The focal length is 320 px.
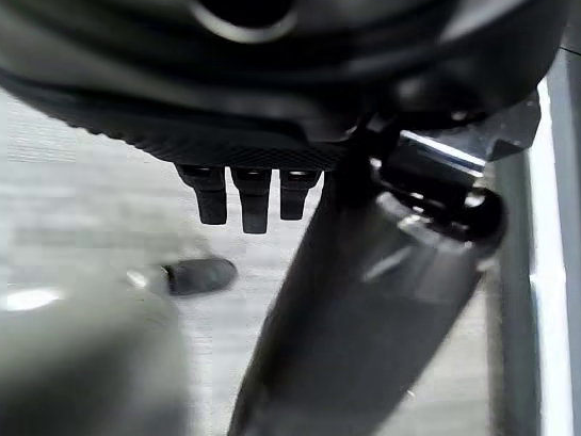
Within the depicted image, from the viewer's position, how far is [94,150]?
53.9cm

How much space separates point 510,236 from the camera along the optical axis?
653 millimetres

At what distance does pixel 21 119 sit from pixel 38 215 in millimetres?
154

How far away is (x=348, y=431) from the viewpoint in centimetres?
8.0

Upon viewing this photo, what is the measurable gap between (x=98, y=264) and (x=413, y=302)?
0.586 meters

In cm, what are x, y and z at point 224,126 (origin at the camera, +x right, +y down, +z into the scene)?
(-1.2, -1.7, 6.2)

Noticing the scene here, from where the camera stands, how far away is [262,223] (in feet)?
0.560

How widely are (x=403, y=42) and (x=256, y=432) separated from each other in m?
0.109

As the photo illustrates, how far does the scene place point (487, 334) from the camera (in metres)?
0.656

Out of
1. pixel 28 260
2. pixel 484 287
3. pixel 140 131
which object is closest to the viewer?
pixel 140 131

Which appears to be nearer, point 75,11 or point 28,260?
point 75,11

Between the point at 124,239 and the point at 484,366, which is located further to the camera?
the point at 484,366

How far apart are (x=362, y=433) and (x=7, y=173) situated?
65.1 centimetres

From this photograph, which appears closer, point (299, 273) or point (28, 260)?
point (299, 273)

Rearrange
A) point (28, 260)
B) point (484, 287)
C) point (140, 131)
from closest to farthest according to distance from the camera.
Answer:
point (140, 131)
point (28, 260)
point (484, 287)

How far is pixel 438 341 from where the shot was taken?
0.215 ft

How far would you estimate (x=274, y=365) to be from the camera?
8.7 centimetres

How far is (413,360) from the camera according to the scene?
0.223 feet

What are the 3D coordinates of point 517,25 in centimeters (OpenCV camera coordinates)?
(3.2, -2.7, 4.5)

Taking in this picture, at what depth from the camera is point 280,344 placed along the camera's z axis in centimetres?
8.4

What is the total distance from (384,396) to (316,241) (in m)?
0.039

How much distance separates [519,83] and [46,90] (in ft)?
0.259

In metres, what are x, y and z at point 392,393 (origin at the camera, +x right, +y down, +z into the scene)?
(0.023, 0.040, 0.073)
